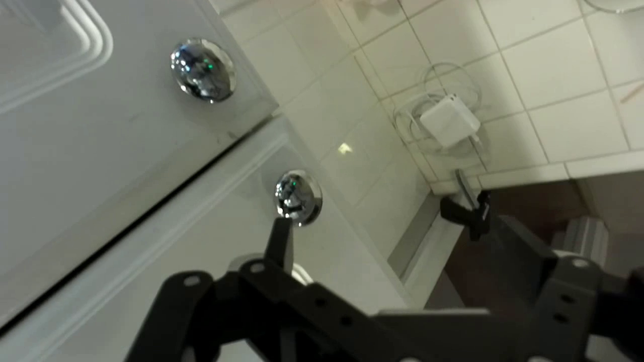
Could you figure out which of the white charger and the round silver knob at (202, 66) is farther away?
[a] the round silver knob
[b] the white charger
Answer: b
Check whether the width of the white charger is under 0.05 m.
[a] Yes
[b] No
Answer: b
